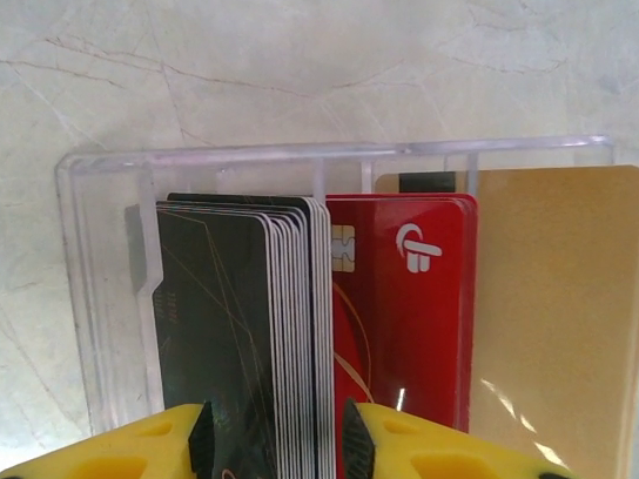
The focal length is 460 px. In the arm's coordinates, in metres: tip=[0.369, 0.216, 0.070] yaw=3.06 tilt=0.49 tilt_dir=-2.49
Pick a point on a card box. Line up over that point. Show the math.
Card box: pixel (100, 323)
Where the gripper would land: (277, 428)
Gap right in the image ≈ -0.032 m
Gap up in the image ≈ 0.010 m
Image right, in the arm's axes = (cos(yaw), sin(yaw)) = (cos(3.06), sin(3.06)) = (-0.997, 0.082)
Image up, in the arm's axes = (-sin(yaw), cos(yaw)) = (-0.082, -0.997)
Move = gap right · image right + gap up · image up = -0.032 · (-0.997, 0.082) + 0.010 · (-0.082, -0.997) = (0.031, -0.013) m
Target = tip + move = (0.369, 0.216) + (0.031, -0.013) = (0.400, 0.203) m
Length of the move = √(0.031² + (-0.013)²) = 0.034 m
Lined up before the move (within 0.02 m)? 0.034 ≥ 0.02, so no
